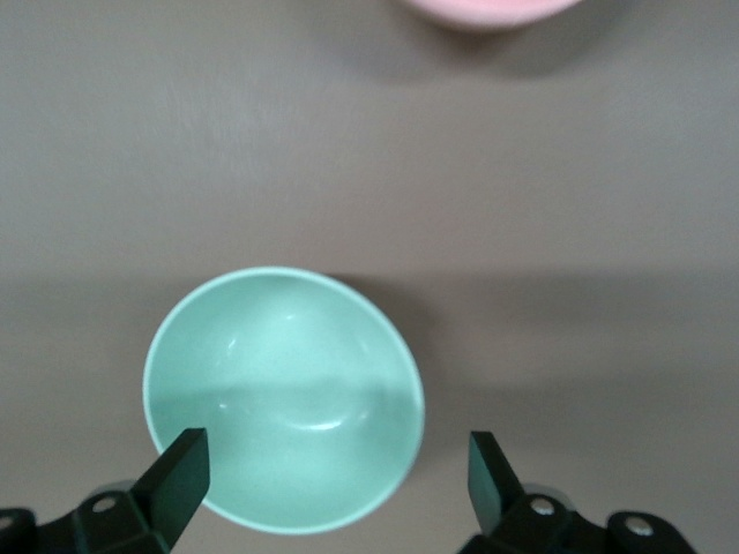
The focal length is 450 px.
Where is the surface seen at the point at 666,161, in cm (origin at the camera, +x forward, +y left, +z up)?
(22.7, -15.1, 6.0)

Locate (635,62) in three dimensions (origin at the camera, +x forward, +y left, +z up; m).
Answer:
(0.221, -0.131, 0.108)

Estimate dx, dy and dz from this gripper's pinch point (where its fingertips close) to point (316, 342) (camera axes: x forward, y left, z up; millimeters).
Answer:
(86, 20, 24)

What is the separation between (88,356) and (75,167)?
0.114m

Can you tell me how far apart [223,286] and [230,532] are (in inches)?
7.08

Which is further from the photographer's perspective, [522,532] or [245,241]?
[245,241]

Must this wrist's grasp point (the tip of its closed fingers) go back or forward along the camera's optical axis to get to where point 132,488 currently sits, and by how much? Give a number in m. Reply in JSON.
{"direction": "back", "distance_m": 0.050}

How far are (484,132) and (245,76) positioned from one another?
13.1 centimetres

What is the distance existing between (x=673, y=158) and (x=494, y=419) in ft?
0.553

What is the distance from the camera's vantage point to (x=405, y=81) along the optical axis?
231 millimetres

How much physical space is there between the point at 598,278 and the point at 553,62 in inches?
4.50

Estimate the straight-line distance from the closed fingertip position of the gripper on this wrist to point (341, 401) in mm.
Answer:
91

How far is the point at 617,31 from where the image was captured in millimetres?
219

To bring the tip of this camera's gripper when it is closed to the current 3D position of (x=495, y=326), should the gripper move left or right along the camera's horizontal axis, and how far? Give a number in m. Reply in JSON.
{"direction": "right", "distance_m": 0.080}

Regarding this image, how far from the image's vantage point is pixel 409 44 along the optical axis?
228 millimetres

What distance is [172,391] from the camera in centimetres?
22.8

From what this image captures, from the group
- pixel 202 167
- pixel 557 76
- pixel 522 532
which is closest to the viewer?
pixel 522 532

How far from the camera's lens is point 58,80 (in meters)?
0.248

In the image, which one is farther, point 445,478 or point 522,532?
point 445,478

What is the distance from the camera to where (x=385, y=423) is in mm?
233

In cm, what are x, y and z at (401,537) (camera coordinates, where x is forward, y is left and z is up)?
(27.7, -1.8, -16.1)

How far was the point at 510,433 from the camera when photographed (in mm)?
258

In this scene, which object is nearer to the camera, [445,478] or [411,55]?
[411,55]

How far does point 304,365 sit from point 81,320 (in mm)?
142

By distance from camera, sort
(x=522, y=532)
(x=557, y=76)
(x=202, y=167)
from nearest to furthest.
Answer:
(x=522, y=532), (x=557, y=76), (x=202, y=167)

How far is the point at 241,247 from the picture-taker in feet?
0.837

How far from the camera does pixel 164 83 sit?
0.243 metres
